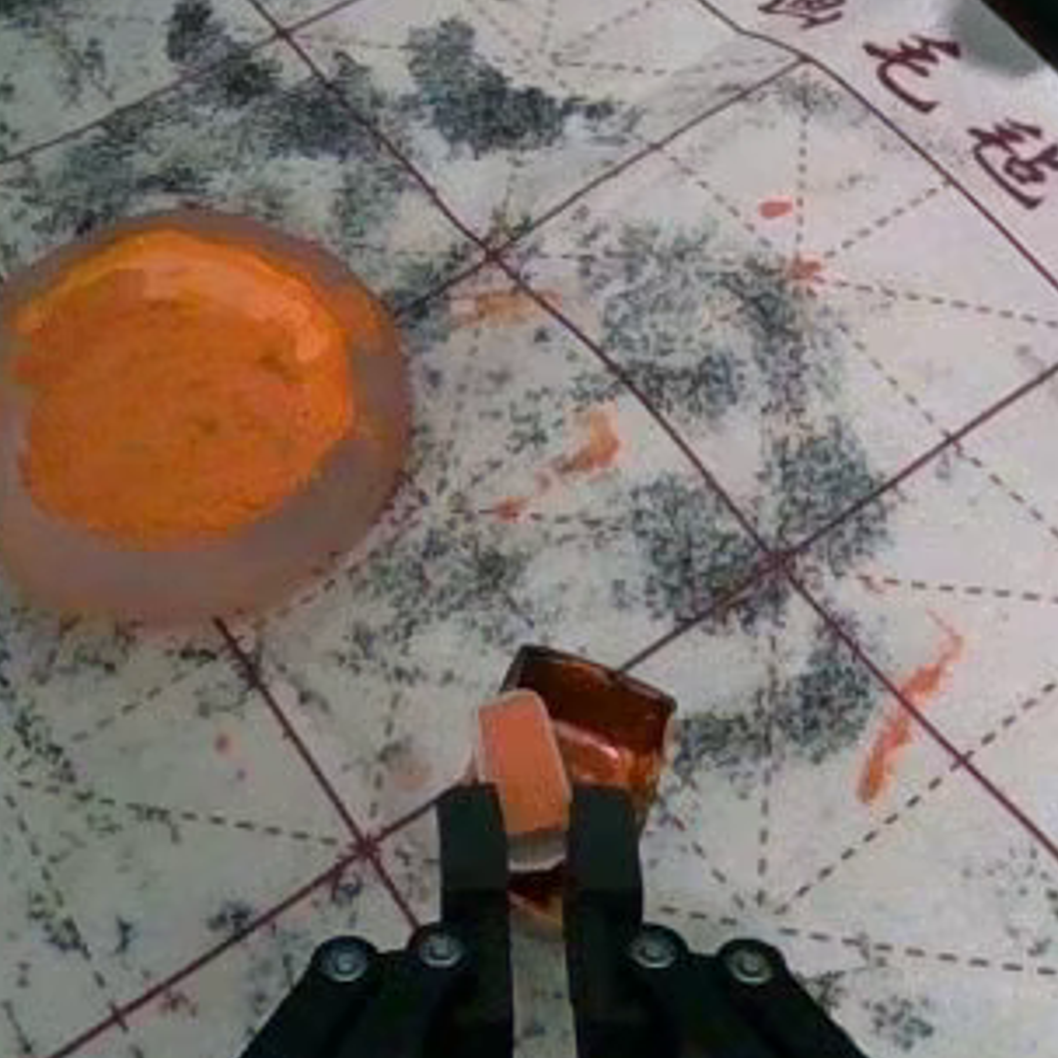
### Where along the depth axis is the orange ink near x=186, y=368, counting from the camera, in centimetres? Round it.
29 cm

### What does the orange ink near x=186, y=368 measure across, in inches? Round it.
3 in

